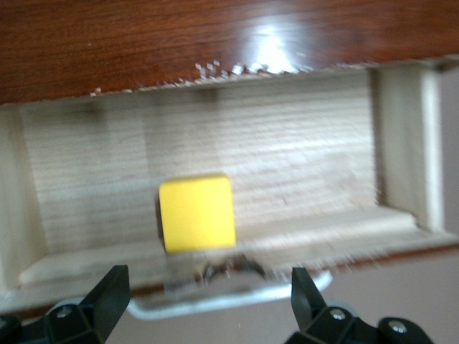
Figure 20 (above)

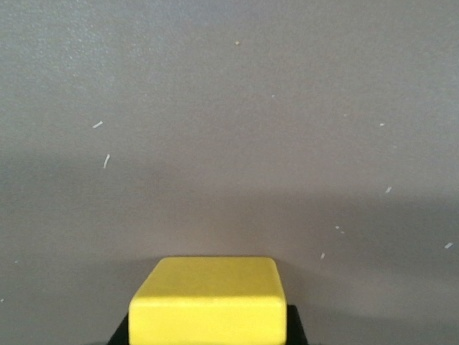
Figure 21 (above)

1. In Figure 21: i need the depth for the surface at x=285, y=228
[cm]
16.3 cm.
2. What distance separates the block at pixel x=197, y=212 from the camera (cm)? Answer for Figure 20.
19.0 cm.
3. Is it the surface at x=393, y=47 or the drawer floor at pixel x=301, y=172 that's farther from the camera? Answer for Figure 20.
The drawer floor at pixel x=301, y=172.
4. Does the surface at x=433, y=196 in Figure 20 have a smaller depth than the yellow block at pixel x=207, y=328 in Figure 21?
No.
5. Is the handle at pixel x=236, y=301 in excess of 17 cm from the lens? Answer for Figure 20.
Yes.
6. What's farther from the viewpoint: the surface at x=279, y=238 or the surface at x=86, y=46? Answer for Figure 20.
The surface at x=279, y=238.
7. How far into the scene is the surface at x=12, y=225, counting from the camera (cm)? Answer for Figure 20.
19.8 cm.
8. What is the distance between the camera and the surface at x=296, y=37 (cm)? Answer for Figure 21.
15.5 cm.
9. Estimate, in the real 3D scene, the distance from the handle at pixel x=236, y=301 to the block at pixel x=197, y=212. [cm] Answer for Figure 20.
8.4 cm.
